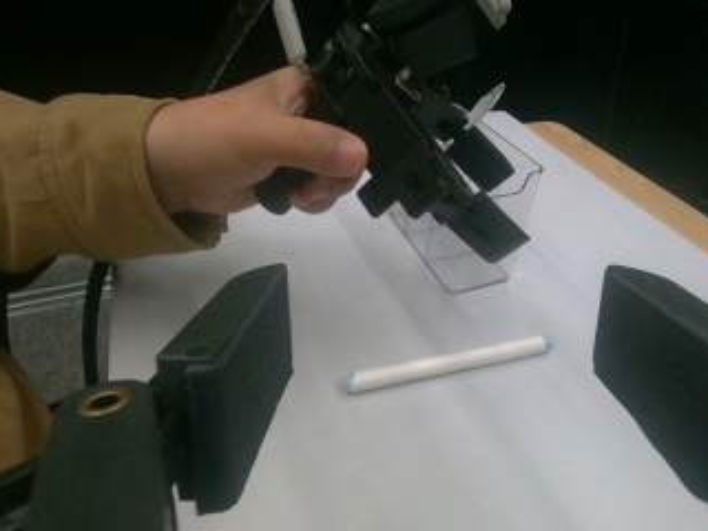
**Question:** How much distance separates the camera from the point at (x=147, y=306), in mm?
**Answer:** About 347 mm.

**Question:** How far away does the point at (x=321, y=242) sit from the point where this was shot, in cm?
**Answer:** About 41.5 cm.

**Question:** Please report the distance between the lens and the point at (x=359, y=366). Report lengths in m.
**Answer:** About 0.313 m.

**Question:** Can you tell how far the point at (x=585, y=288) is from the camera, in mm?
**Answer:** About 383 mm.

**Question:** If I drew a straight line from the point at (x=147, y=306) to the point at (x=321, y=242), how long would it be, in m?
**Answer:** About 0.144 m.

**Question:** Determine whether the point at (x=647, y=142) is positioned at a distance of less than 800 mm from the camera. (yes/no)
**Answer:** No.

